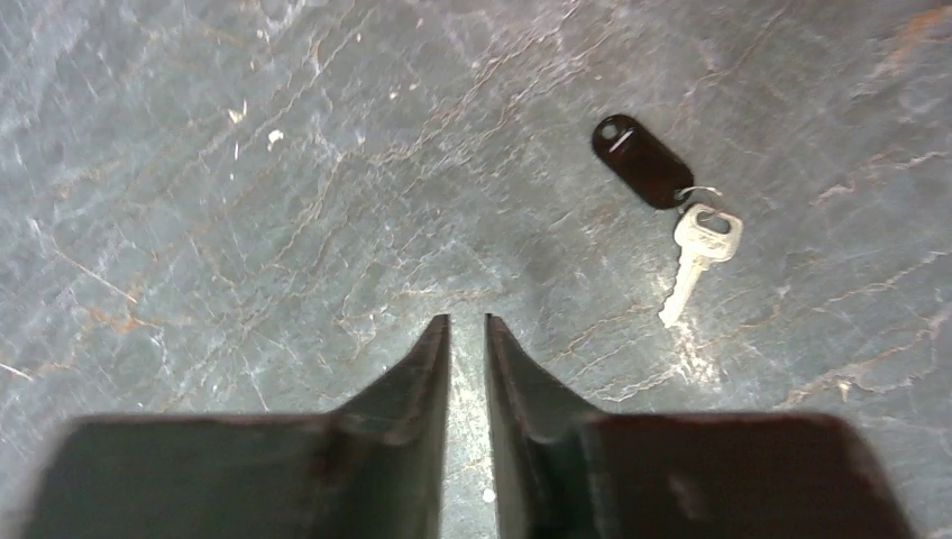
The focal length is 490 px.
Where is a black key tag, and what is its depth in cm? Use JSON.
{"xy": [632, 152], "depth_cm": 20.3}
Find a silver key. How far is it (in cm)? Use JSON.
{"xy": [708, 246], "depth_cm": 20.1}
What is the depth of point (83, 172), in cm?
26.6
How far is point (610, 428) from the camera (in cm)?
3.4
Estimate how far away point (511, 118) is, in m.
0.216
